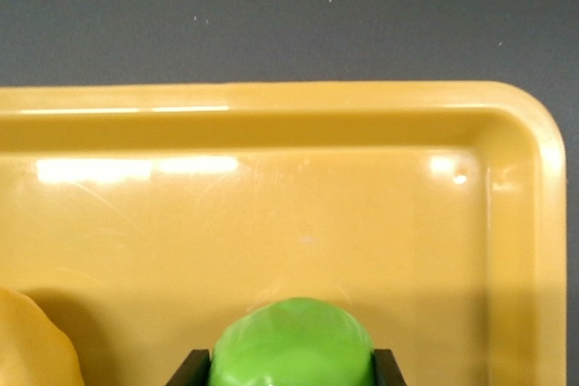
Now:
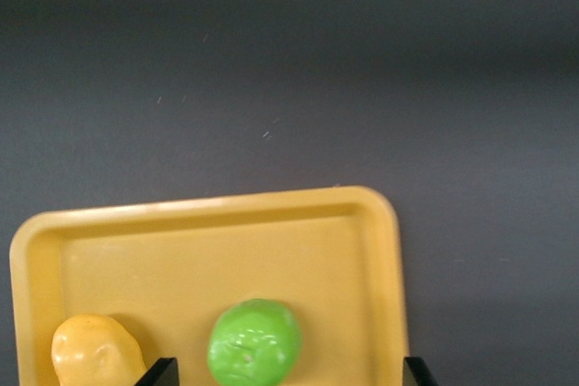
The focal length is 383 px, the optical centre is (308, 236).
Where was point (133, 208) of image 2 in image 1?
[75, 92]
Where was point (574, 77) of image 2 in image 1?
out of view
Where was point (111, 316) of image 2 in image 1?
[32, 295]
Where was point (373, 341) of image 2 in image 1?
[490, 369]
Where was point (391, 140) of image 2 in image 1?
[547, 19]
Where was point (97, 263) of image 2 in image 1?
[15, 199]
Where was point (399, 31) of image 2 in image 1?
out of view
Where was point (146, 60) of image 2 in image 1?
out of view
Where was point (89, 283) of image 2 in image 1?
out of view
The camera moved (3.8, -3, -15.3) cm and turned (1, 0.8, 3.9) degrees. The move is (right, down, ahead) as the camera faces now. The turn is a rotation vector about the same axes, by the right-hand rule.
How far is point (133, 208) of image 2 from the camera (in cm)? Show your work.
In image 1: (75, 92)
Lens distortion: small
Corrected for the turn = (75, 92) rotated by (-1, -0.8, -3.9) degrees = (60, 115)
Parallax in y = 115 - 208 = -93 px
Pixels from centre = 115 - 236 = -121 px
Depth = (focal length · move down - pixels from centre · move ahead) / parallax = (383 · (-3) - (-121) · (-15.3)) / (-93) = (-1149 - 1851.3) / (-93) = -3000.3 / (-93) = 32.3 cm
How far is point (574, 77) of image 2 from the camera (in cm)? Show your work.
In image 1: out of view, so can't triangulate
Estimated depth ≈ 36.1 cm
